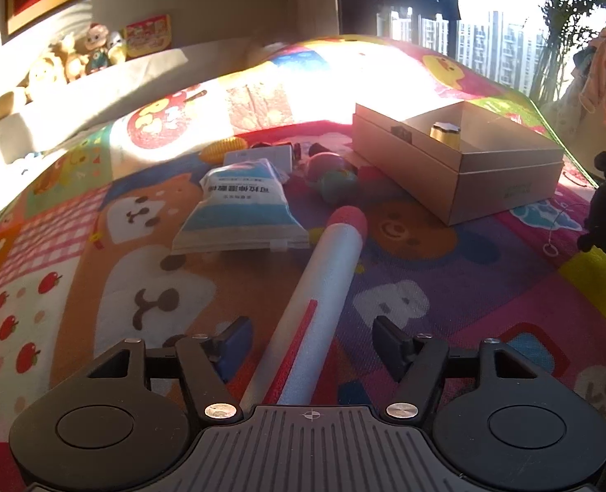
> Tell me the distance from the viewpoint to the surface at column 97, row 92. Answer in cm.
It's roughly 109.1 cm from the lens.
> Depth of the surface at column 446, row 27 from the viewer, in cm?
Close to 220.7 cm.
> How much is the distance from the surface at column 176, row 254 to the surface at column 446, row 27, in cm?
Around 328.5 cm.
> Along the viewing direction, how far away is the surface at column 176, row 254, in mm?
I'd say 240 mm.
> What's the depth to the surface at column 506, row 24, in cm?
The camera is 162.0 cm from the surface at column 506, row 24.
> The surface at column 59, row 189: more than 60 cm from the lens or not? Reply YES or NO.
NO.
